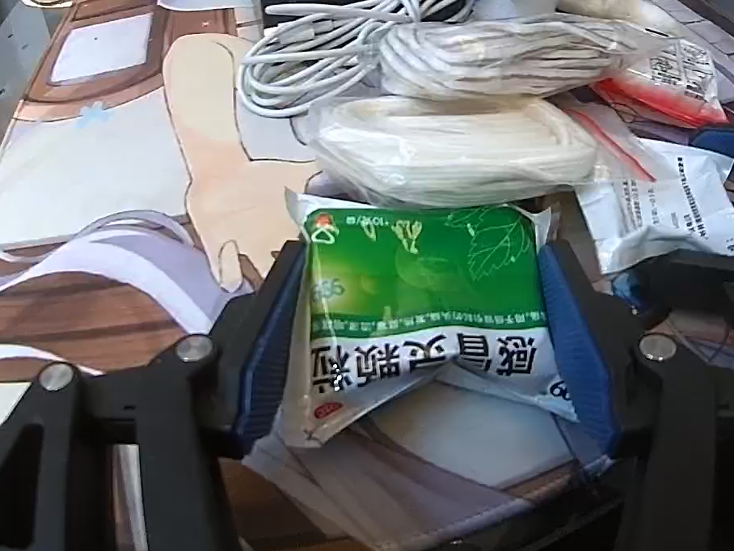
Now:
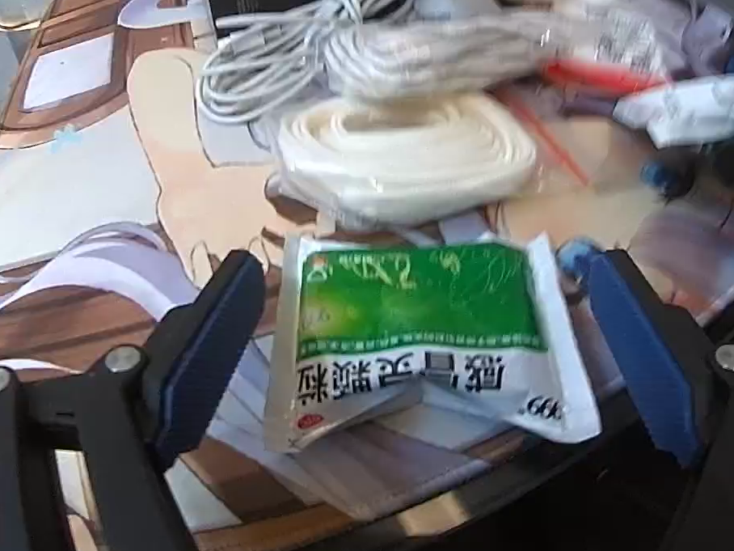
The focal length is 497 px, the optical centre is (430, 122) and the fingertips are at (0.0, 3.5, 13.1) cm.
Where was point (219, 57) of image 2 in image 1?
[264, 46]
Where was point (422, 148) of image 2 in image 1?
[478, 149]
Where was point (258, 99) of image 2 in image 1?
[303, 93]
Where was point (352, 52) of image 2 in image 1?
[412, 46]
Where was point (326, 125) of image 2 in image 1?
[382, 117]
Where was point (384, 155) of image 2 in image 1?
[440, 154]
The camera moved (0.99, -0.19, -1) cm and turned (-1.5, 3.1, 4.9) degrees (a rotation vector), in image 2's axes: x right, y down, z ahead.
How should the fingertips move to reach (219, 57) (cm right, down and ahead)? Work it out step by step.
Match in image 1: (264, 46)
Lens distortion: too large to triangulate
Estimated depth ~ 19.2 cm
Right of the camera ~ -8.7 cm
Down from the camera ~ -2.7 cm
Offset = (right, down, depth) - fingertips = (-8.7, -2.7, 19.2) - (0.0, 3.5, 13.1) = (-8.7, -6.2, 6.1) cm
Is that point where the fingertips would close? no
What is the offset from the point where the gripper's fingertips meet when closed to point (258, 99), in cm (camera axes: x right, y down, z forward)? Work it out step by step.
Match in image 1: (303, 93)
Lens distortion: too large to triangulate
Estimated depth ~ 18.6 cm
Right of the camera ~ -6.7 cm
Down from the camera ~ -0.9 cm
Offset = (right, down, depth) - fingertips = (-6.7, -0.9, 18.6) - (0.0, 3.5, 13.1) = (-6.7, -4.4, 5.5) cm
Is that point where the fingertips would close? no
